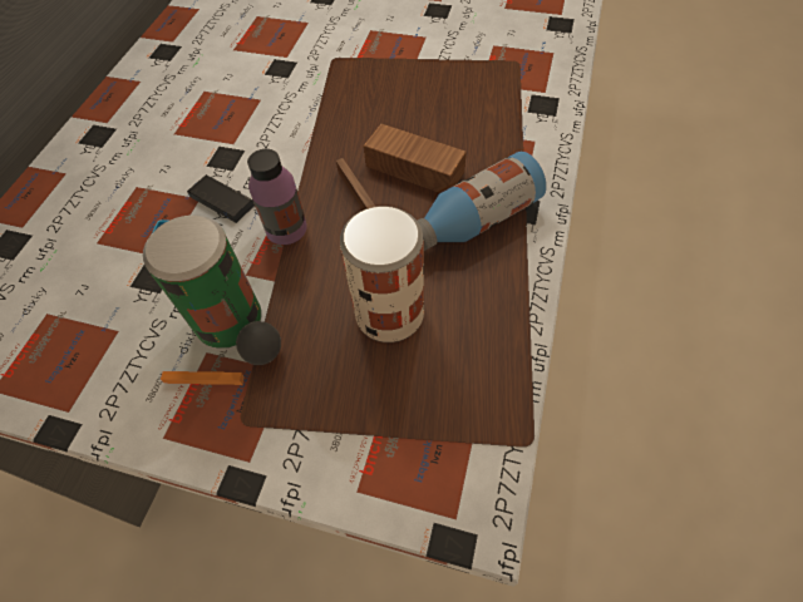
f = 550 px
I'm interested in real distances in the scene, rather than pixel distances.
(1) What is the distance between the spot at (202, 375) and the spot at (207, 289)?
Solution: ~99 mm
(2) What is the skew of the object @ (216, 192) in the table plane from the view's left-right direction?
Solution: ~34 degrees
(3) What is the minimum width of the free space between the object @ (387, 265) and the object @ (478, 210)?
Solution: ~37 mm
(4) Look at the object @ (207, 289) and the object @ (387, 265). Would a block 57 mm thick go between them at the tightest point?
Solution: Yep
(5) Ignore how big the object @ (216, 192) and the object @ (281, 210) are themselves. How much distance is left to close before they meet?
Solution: ~30 mm
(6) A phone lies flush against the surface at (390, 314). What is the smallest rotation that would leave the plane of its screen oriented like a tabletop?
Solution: ~90 degrees
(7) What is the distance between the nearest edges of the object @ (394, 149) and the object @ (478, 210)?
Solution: ~18 mm
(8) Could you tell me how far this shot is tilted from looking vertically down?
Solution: ~32 degrees
